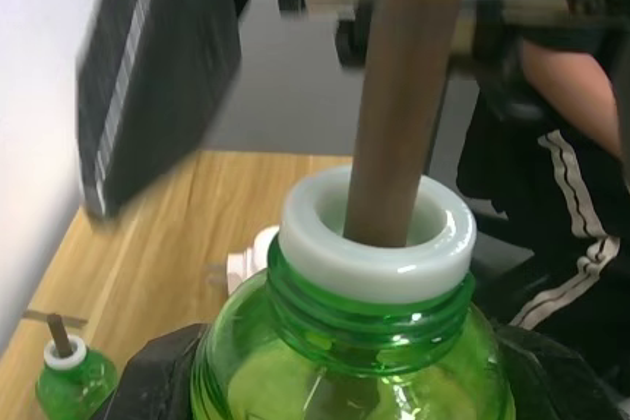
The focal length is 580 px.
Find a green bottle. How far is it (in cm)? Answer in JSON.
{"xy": [76, 379], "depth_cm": 29.2}
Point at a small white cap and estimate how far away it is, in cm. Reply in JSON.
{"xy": [424, 270], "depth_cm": 5.9}
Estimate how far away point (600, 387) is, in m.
0.069
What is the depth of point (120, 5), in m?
0.071
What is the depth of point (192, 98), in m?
0.083
